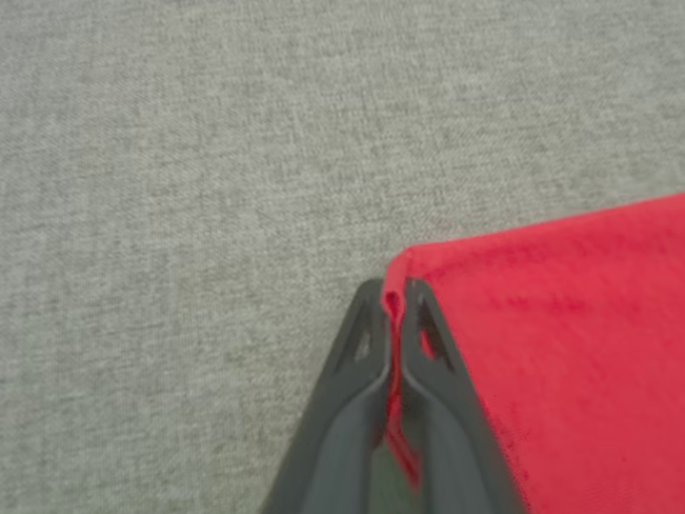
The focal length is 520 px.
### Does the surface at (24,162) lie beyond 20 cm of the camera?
No.

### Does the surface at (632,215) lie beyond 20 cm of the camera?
No.

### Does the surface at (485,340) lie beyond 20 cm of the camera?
No.

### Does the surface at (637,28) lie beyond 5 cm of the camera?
Yes.

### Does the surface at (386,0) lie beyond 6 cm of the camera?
Yes.

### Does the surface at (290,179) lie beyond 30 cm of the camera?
No.

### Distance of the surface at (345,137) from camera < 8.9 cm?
No.

